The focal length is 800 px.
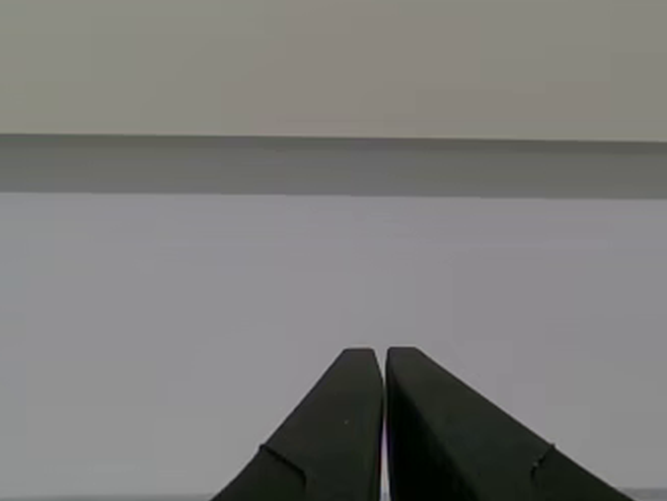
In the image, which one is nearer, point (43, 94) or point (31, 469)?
point (43, 94)

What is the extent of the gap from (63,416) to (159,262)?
13.6 centimetres

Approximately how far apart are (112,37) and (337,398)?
359 mm

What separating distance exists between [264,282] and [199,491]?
0.558 feet

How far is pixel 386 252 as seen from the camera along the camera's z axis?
0.519 meters

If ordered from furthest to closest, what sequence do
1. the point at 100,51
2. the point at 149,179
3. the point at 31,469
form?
the point at 31,469, the point at 149,179, the point at 100,51

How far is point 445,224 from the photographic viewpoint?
1.689 feet

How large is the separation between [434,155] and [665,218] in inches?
6.20

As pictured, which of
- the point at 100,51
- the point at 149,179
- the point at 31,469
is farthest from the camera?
the point at 31,469

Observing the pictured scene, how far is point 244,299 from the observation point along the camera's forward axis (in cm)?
52.5

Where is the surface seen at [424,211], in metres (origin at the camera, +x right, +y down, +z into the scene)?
(0.057, -0.024, 0.511)

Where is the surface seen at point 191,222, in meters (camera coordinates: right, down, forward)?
(-0.091, -0.018, 0.505)

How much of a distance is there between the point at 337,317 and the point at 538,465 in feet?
1.517

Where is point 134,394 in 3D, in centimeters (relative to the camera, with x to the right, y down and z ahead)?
(-13.7, 9.9, 54.4)

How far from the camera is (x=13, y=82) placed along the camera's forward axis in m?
0.408

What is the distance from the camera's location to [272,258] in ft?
1.693

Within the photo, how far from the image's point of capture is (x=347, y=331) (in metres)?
0.537

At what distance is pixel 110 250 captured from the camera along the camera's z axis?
0.508m

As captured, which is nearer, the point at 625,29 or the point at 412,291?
the point at 625,29

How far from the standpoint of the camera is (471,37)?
414 mm

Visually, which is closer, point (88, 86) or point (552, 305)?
point (88, 86)

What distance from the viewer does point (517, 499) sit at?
0.064 metres

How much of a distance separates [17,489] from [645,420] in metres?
0.452
